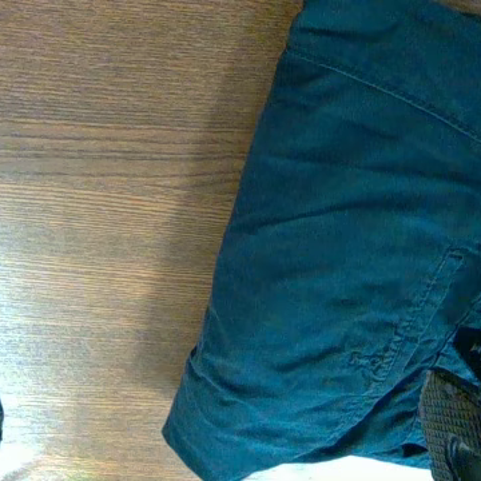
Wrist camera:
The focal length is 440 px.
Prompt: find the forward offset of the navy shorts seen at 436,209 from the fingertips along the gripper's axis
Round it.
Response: 6 in

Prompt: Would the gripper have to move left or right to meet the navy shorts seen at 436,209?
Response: right

